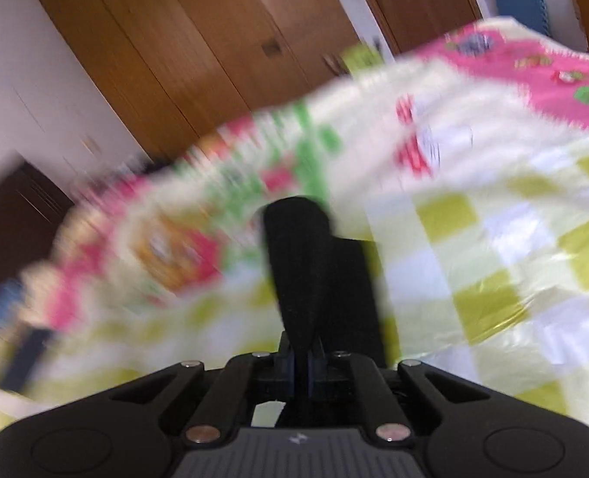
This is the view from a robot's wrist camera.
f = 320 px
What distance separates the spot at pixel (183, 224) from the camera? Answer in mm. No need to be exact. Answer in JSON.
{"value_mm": 636}
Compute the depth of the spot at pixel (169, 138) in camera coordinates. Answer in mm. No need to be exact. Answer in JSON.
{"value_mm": 2085}
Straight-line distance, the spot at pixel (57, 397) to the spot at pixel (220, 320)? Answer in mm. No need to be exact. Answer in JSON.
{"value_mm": 428}
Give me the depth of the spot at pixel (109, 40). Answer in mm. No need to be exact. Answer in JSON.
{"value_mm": 1601}
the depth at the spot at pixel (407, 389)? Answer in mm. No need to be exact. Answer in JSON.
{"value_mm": 75}
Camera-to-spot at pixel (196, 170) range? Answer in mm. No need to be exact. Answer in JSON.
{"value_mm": 908}
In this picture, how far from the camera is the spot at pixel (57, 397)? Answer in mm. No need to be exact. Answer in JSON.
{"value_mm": 447}
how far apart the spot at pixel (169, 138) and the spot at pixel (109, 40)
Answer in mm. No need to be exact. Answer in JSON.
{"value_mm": 878}
